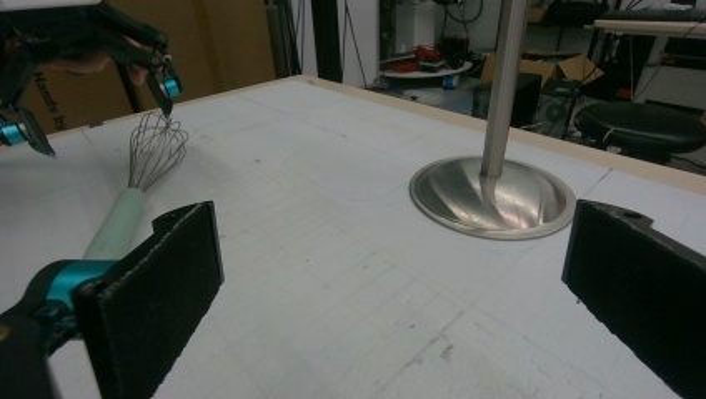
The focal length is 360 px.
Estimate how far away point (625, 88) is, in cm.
222.8
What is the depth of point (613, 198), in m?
0.324
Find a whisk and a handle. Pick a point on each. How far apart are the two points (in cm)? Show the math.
Whisk: pixel (157, 137), depth ≈ 51.0 cm
Handle: pixel (110, 243), depth ≈ 27.2 cm
Difference in the image plane ≈ 15.3 cm
Depth difference = 51.0 - 27.2 = 23.8 cm
Straight-line distance = √(difference in the image plane² + depth difference²) = √(15.3² + 23.8²) = 28.3 cm
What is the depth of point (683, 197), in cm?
32.1
